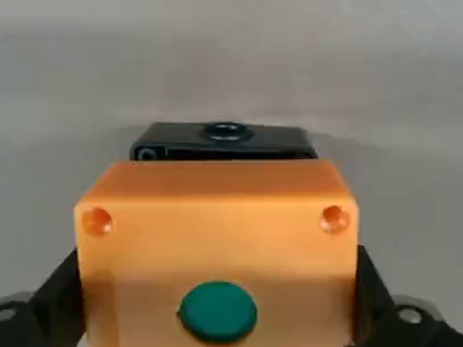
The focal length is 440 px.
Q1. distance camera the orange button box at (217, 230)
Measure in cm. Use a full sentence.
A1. Looking through the camera, the orange button box at (217, 230) is about 11.6 centimetres away.

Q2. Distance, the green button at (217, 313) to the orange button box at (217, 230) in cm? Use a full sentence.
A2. The Euclidean distance from the green button at (217, 313) to the orange button box at (217, 230) measures 2.4 centimetres.

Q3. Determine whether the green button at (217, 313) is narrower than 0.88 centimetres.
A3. No.

